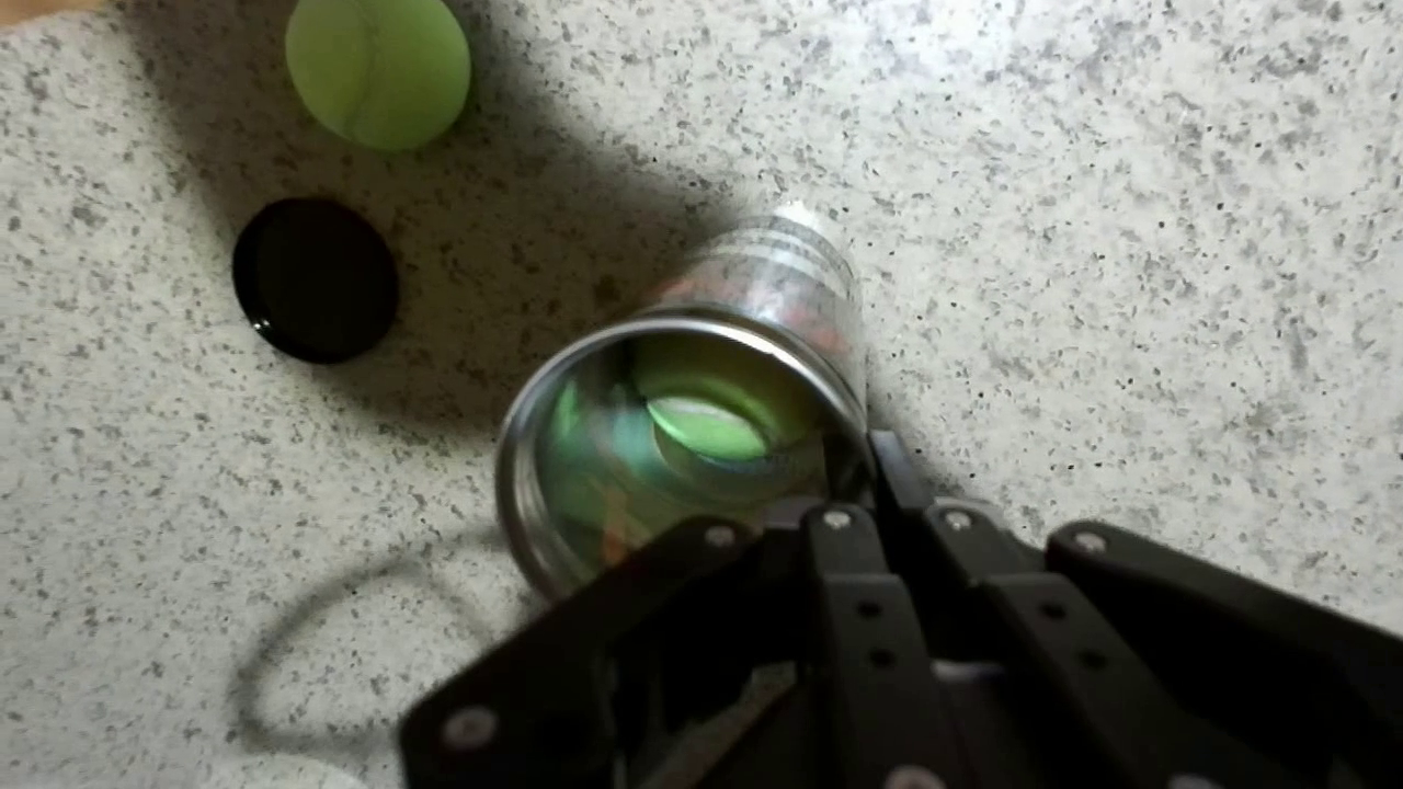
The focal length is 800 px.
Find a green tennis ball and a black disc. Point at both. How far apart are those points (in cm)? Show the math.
Green tennis ball: pixel (378, 72), depth: about 29.6 cm
Black disc: pixel (316, 282), depth: about 37.6 cm
Difference in the image plane: about 9.0 cm
Depth difference = 37.6 - 29.6 = 8.0 cm
Total distance = sqrt(difference in the image plane^2 + depth difference^2) = sqrt(9.0^2 + 8.0^2) = 12.0 cm
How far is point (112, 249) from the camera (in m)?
0.390
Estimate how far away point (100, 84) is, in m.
0.369
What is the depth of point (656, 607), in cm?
10.4
